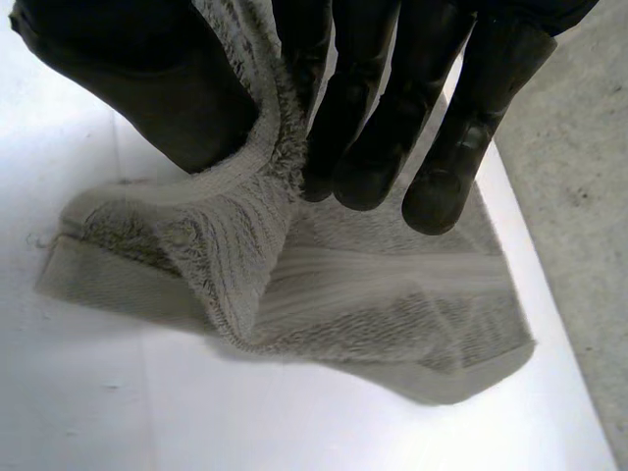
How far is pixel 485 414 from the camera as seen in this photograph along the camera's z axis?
276 millimetres

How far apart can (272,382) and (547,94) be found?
56.3 cm

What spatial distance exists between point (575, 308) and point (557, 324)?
3.3cm

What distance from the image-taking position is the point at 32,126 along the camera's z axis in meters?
0.131

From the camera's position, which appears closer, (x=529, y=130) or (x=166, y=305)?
(x=166, y=305)

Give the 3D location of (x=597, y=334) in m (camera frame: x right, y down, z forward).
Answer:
(0.364, 0.130, 0.486)

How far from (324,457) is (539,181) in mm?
511

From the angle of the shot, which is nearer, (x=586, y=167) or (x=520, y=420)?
(x=520, y=420)

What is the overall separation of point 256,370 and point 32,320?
0.082 meters

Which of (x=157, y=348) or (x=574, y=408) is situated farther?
(x=574, y=408)

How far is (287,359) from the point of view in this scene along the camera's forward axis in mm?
173

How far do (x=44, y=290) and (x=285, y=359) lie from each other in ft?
0.318

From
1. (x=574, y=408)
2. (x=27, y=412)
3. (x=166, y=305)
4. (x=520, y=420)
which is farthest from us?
(x=574, y=408)

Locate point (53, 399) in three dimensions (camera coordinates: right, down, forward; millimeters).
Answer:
(-75, 49, 111)

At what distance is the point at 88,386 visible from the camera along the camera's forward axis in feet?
0.389

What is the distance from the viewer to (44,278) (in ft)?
0.393

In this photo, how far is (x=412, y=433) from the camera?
8.43 inches

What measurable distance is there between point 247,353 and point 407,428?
112 mm

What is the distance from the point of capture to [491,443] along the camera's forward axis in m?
0.269

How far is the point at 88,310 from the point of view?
12.5 centimetres

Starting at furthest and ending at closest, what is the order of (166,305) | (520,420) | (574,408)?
(574,408) → (520,420) → (166,305)

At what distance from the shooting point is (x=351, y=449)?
181mm

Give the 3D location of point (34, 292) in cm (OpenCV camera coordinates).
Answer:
(-8.4, 1.8, 11.7)
